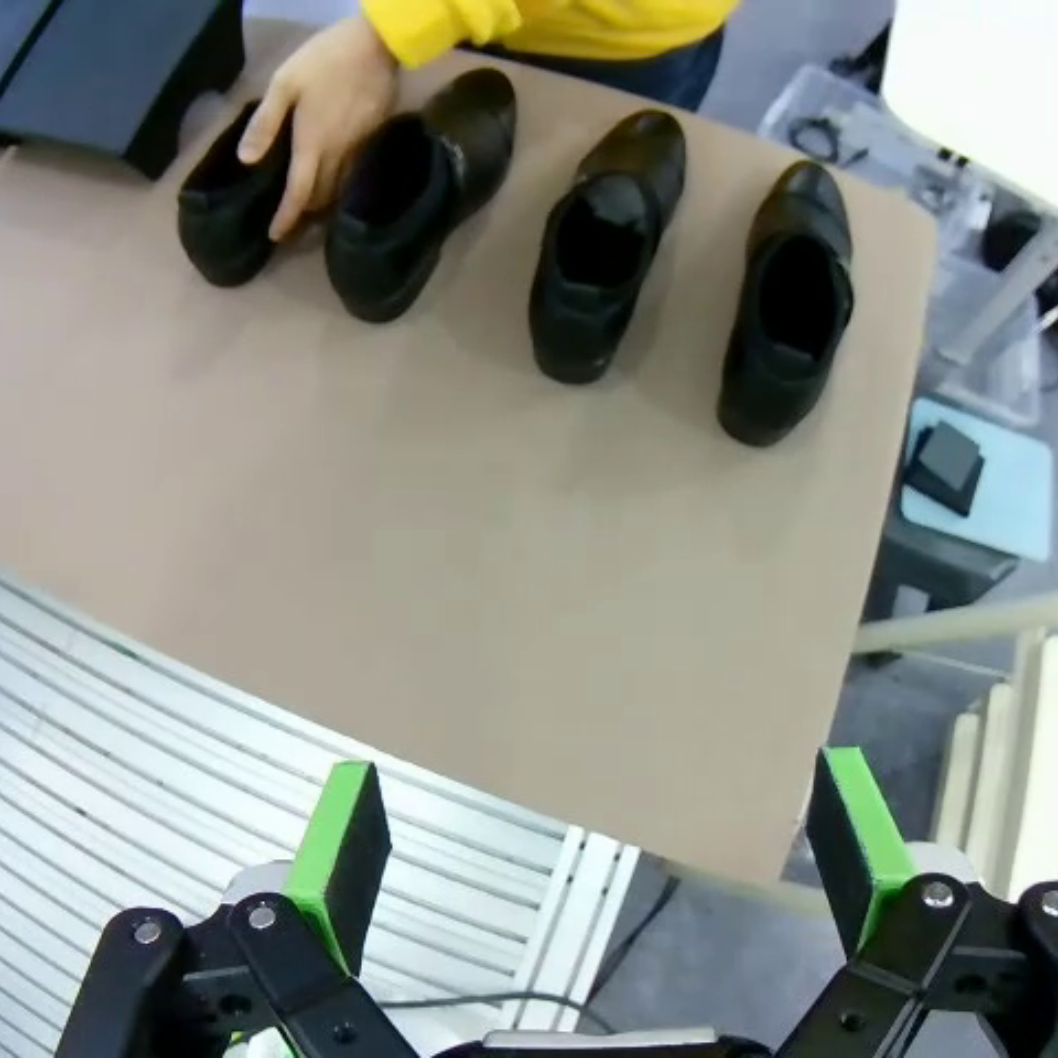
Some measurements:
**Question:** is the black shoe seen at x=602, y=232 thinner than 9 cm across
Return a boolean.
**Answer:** true

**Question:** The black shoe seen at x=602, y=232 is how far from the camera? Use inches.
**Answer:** That's 21.1 in.

